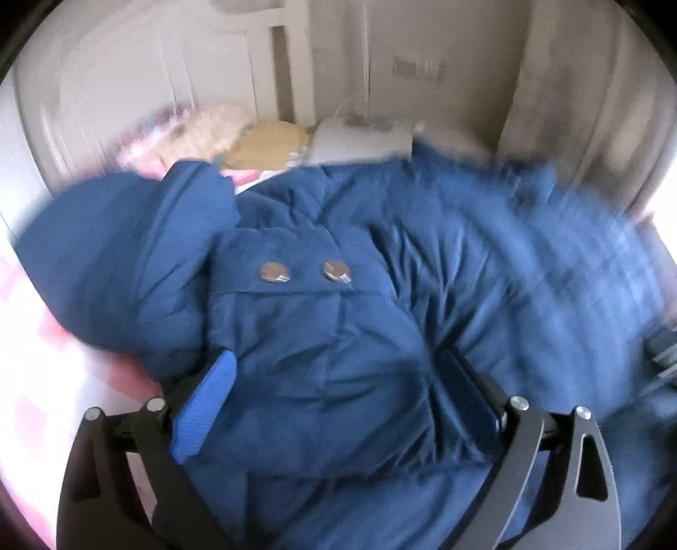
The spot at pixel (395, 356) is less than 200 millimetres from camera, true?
yes
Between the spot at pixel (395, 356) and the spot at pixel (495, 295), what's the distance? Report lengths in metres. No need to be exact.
0.09 metres
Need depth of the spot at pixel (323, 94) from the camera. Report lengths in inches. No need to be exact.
28 inches
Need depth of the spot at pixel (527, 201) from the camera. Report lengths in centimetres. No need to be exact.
20 centimetres
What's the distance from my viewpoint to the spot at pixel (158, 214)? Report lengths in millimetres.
122 millimetres
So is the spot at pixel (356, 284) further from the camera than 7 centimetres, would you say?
yes
